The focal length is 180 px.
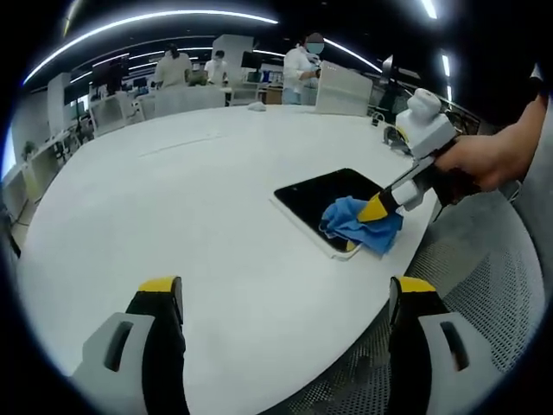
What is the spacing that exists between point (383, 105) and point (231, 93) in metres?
2.313

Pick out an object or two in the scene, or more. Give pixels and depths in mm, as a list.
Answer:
- counter [173,199]: 280 mm

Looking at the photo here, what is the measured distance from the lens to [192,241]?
21.8 cm

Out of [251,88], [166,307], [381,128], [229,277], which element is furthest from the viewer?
[251,88]

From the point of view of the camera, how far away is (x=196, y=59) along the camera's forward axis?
371.4 centimetres

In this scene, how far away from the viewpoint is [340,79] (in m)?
0.985

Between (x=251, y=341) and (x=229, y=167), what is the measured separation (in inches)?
13.33

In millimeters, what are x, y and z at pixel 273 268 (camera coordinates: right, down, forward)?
(-13, 72, 204)

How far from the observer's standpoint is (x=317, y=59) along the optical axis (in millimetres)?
1253

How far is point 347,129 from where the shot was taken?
833mm

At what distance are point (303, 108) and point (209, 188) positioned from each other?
45.94 inches

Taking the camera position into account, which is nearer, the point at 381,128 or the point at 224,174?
the point at 224,174

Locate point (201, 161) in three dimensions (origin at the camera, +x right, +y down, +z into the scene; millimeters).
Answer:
(-197, -108, 400)

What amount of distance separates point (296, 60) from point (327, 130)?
1110 millimetres

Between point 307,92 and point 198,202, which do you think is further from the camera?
point 307,92

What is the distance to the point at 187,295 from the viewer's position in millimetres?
160

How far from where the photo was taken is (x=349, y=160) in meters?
0.487

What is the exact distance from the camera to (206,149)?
459mm
